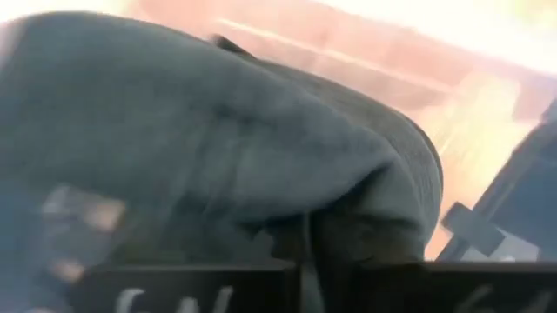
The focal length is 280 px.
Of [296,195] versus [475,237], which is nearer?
[296,195]

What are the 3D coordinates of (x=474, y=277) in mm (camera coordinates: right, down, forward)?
(24, 15, 35)

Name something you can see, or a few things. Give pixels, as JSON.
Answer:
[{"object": "dark grey hat", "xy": [218, 148]}]

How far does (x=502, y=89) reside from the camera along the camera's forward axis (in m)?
0.245

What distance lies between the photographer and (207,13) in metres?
0.214

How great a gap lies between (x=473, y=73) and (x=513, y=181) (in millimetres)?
112

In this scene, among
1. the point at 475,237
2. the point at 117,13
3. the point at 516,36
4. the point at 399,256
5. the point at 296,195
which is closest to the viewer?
the point at 399,256

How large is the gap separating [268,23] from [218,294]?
8.71 inches

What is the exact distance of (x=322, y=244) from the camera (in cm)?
8.7

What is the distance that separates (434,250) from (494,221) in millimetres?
65

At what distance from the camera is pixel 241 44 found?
22.0 cm

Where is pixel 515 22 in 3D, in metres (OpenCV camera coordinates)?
(0.198, -0.116, 0.235)

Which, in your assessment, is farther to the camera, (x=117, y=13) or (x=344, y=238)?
(x=117, y=13)

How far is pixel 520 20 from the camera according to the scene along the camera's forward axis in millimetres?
235

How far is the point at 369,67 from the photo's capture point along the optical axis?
9.13 inches

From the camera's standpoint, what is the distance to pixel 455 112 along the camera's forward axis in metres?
0.246

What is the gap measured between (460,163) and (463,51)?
0.098 m

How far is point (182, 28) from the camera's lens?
214 mm
